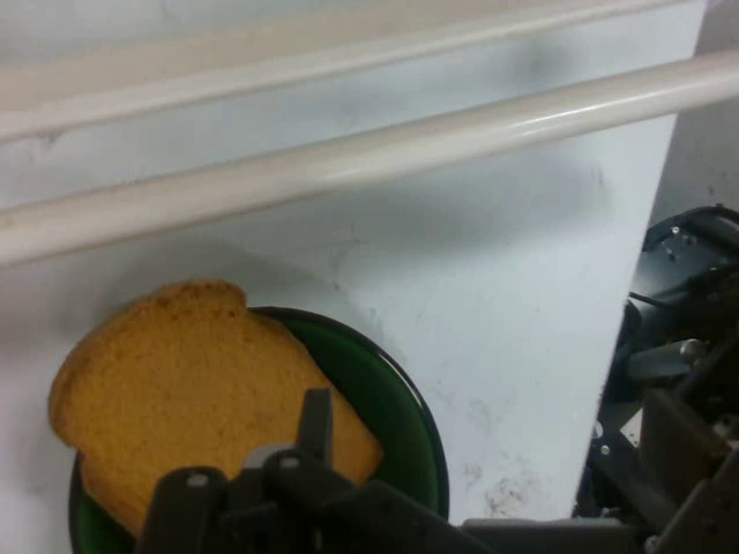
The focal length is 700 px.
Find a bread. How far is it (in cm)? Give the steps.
Position in the image: (188, 380)
Opposite edges: (81, 451), (286, 329)
Apparent size = √((286 − 81)² + (451 − 329)²) = 239 px
True size ≈ 9.1 cm
Distance = focal length × true size ÷ apparent size = 700 × 9.1 ÷ 239 = 26.7 cm
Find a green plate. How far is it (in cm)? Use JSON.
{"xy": [390, 406], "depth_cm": 31.9}
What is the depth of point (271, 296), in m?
0.374
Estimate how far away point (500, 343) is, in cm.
38.0
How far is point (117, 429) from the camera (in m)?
0.268
